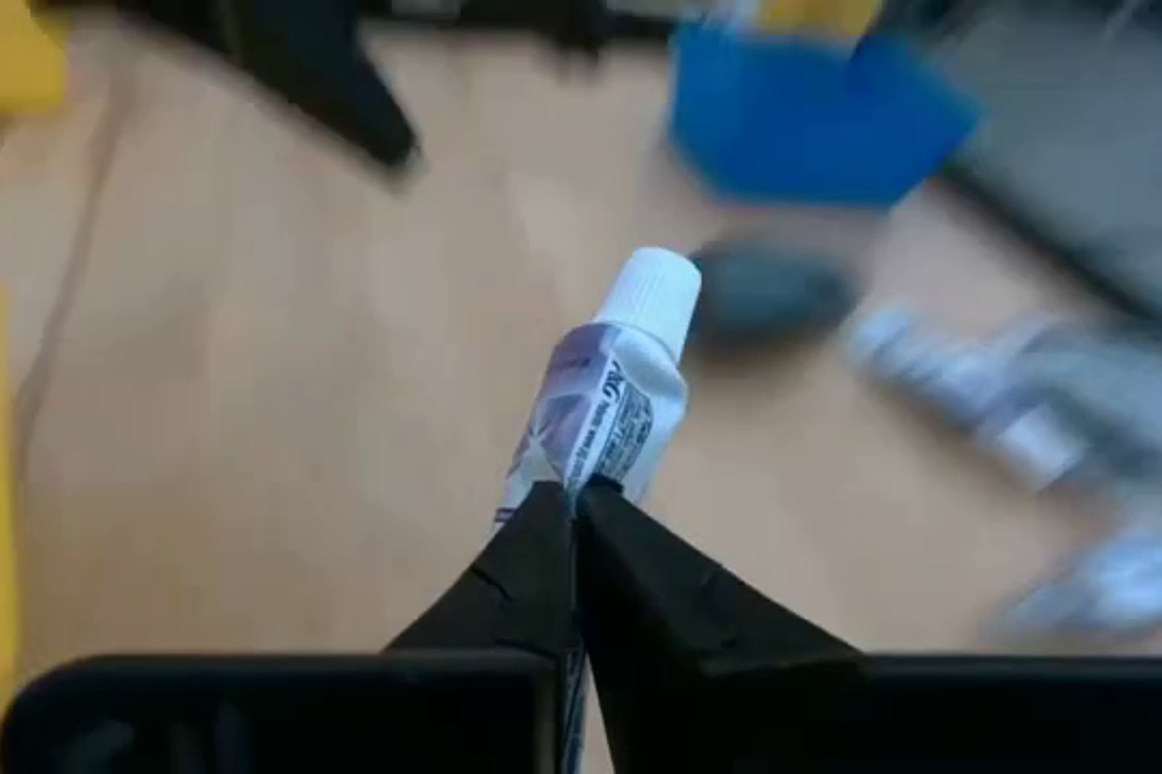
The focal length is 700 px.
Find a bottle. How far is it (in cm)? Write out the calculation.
Pixel: (952, 375)
Edges: (956, 426), (1001, 361)
Size in the image = √((1001 − 956)² + (426 − 361)²) = 79 px
Actual size ≈ 3.1 cm
Distance = focal length × actual size / size in the image = 700 × 3.1 / 79 = 27.5 cm
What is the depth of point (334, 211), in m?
0.32
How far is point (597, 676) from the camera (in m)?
0.09
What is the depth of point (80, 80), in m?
0.36
